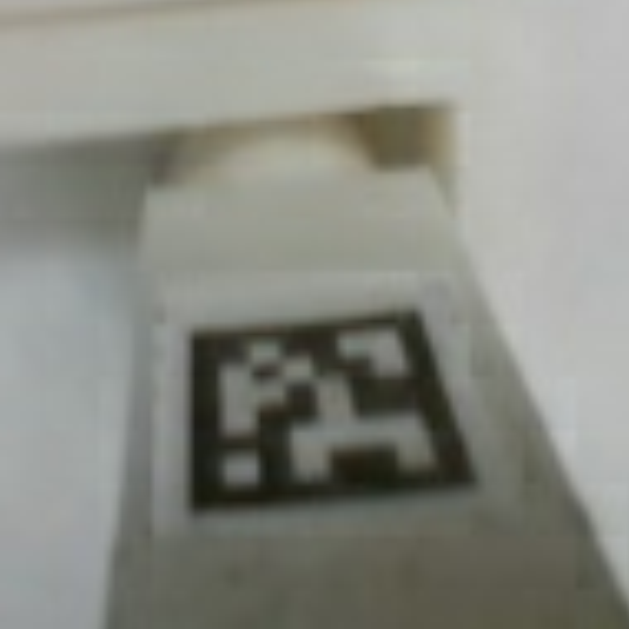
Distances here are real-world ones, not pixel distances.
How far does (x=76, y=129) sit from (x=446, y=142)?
0.04m

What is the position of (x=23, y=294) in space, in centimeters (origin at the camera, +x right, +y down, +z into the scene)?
(-3.9, -0.1, 14.0)

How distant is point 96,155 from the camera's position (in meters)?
0.14

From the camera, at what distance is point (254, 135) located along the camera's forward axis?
11.2 centimetres

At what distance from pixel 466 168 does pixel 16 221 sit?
61 mm

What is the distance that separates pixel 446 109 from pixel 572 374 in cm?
2.3

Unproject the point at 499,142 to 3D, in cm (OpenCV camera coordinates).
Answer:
(2.0, -1.1, 11.4)

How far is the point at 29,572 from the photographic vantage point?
14.8 cm

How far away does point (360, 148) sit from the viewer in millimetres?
116

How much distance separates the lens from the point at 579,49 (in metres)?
0.11

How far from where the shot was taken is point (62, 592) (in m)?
0.15

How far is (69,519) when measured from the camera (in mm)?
147

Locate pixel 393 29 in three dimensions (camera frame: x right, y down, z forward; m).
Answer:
(0.008, -0.017, 0.111)

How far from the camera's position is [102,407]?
14.4 centimetres

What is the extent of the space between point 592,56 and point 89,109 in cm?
5.4

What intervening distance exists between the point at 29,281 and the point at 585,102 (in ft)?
0.24

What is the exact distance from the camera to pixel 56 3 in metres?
0.11

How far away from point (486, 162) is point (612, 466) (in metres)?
0.03
